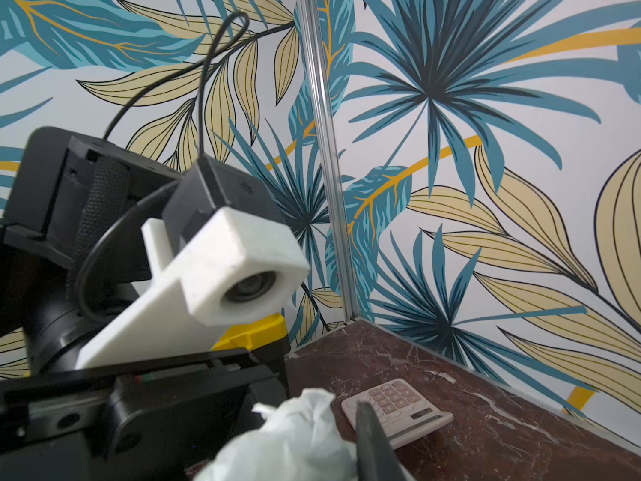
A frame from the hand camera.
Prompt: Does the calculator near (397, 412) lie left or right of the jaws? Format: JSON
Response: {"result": "right"}

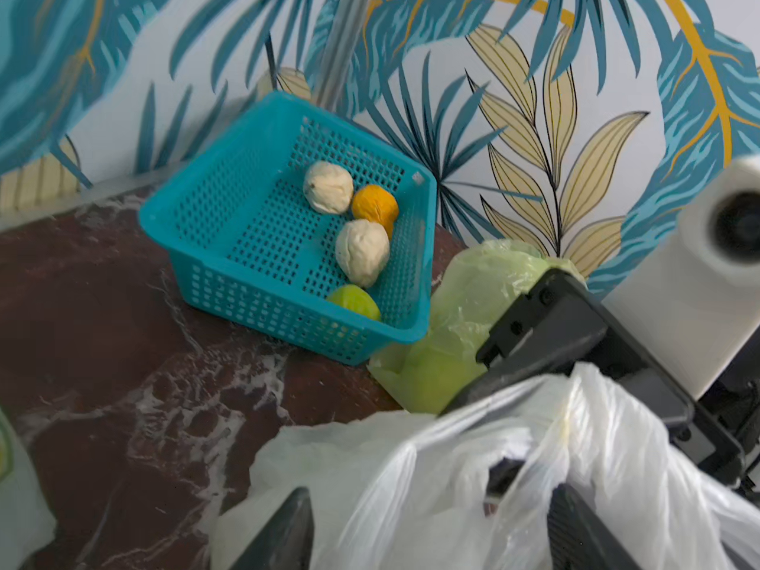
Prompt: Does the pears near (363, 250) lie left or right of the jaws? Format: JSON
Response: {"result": "left"}

